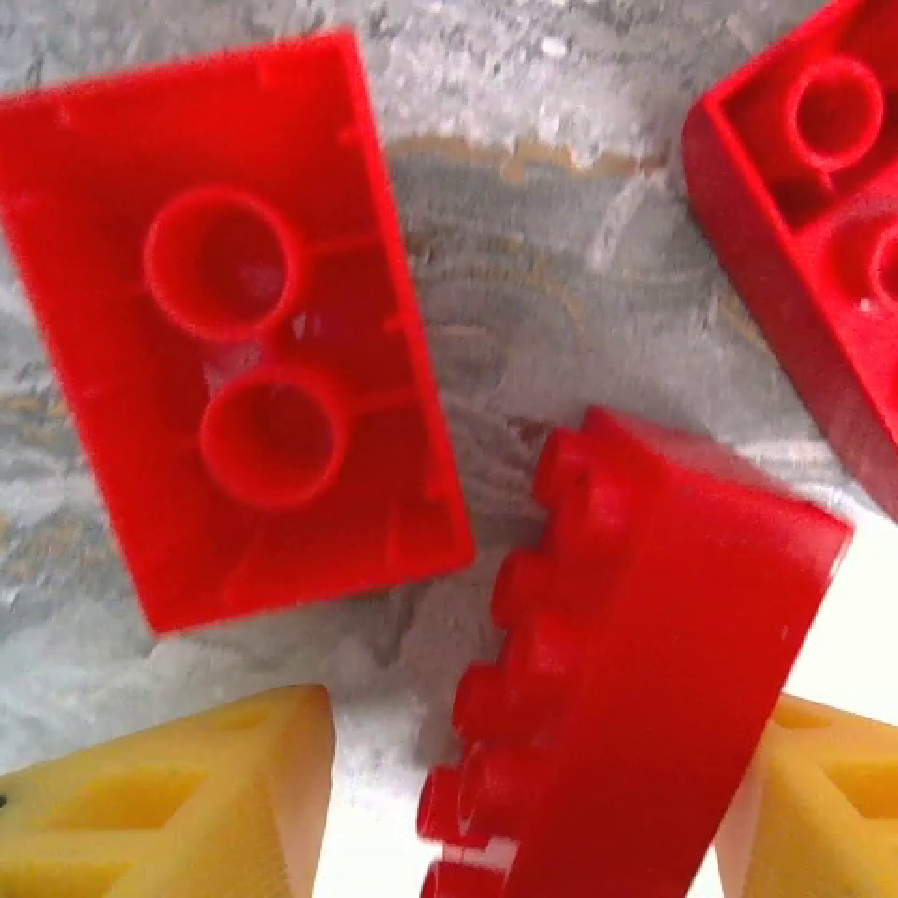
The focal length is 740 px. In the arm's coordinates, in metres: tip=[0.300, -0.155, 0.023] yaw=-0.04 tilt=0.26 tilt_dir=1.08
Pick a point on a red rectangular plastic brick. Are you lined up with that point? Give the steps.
Red rectangular plastic brick: pixel (663, 607)
Where the gripper would land: (513, 726)
Gap right in the picture ≈ 0.012 m
Gap up in the picture ≈ 0.026 m
Picture right, in the arm's axes = (cos(yaw), sin(yaw)) = (cos(-0.04), sin(-0.04)) = (0.999, -0.040)
Picture up, in the arm's axes = (-sin(yaw), cos(yaw)) = (0.040, 0.999)
Move = gap right · picture right + gap up · picture up = 0.012 · (0.999, -0.040) + 0.026 · (0.040, 0.999) = (0.013, 0.025) m
Goal = tip + move = (0.300, -0.155) + (0.013, 0.025) = (0.313, -0.130) m
Length of the move = √(0.013² + 0.025²) = 0.028 m
Lined up (within 0.02 m)? 0.028 ≥ 0.02, so no
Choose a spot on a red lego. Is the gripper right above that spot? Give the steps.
Red lego: pixel (197, 210)
Where the gripper would land: (513, 726)
Gap right in the picture ≈ -0.029 m
Gap up in the picture ≈ 0.062 m
Picture right, in the arm's axes = (cos(yaw), sin(yaw)) = (cos(-0.04), sin(-0.04)) = (0.999, -0.040)
Picture up, in the arm's axes = (-sin(yaw), cos(yaw)) = (0.040, 0.999)
Move = gap right · picture right + gap up · picture up = -0.029 · (0.999, -0.040) + 0.062 · (0.040, 0.999) = (-0.026, 0.063) m
Goal = tip + move = (0.300, -0.155) + (-0.026, 0.063) = (0.274, -0.092) m
Length of the move = √((-0.026)² + 0.063²) = 0.068 m
Lined up (within 0.02 m)? 0.068 ≥ 0.02, so no
